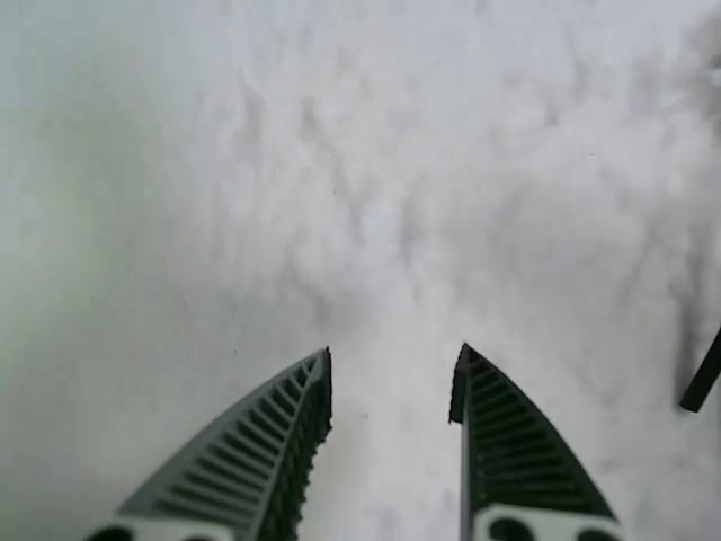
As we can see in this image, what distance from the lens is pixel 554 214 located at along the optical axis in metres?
0.152

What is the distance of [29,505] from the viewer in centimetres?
16.0

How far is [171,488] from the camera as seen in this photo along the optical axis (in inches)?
3.25

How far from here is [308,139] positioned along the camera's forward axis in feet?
0.524

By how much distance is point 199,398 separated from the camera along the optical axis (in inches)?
6.25

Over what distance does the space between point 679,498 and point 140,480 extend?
0.160 meters

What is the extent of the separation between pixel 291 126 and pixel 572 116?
8.5 cm

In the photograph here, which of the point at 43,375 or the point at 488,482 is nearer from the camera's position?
the point at 488,482

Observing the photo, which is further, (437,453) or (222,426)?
(437,453)

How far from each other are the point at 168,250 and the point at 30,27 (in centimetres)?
8.8

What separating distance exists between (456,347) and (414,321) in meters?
0.015

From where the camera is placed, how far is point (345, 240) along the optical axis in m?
0.157

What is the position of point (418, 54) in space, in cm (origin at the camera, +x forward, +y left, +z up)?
(15.7, -2.1, 6.4)

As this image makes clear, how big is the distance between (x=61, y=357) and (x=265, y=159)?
90mm

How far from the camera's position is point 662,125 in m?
0.151

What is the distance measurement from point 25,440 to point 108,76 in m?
0.119

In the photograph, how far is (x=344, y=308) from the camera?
6.16 inches

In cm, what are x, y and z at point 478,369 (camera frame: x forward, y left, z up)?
(11.8, -3.0, -2.4)

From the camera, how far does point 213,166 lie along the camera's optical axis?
0.532 feet

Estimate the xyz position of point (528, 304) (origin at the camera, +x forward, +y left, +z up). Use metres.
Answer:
(0.152, -0.053, -0.012)

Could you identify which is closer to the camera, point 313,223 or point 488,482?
point 488,482
